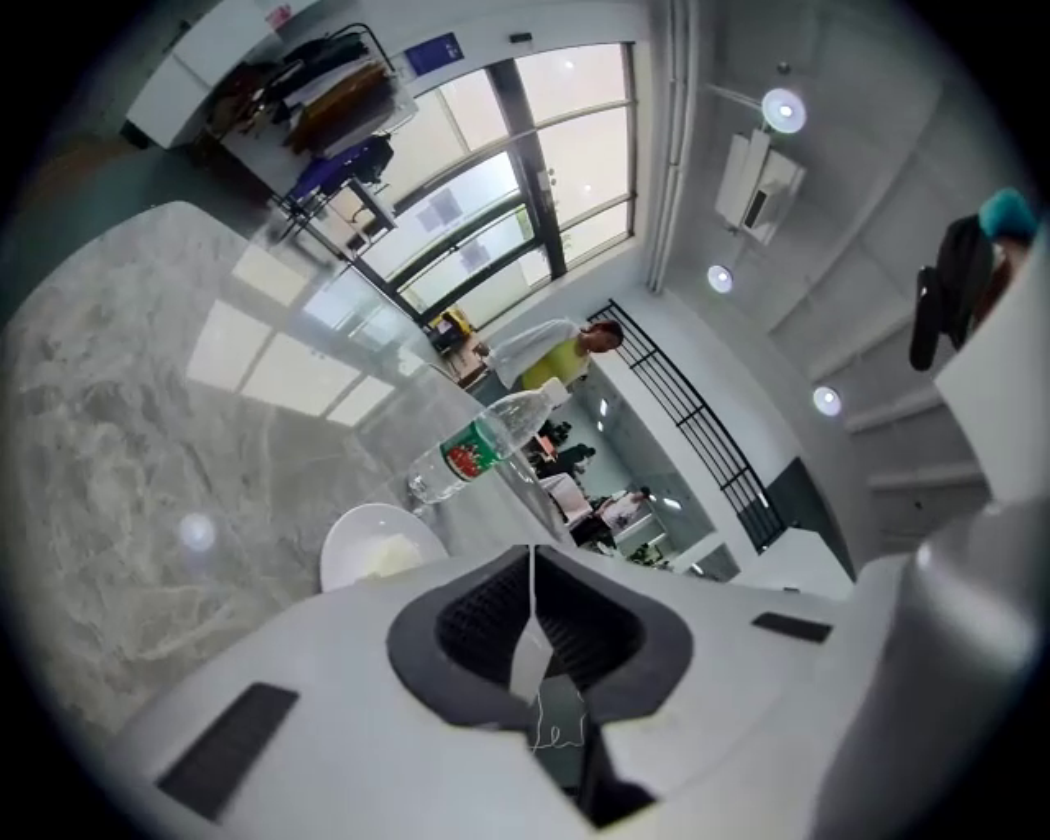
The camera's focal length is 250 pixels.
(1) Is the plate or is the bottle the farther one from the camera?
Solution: the bottle
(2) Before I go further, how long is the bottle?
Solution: 24.1 centimetres
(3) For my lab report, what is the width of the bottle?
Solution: 6.1 centimetres
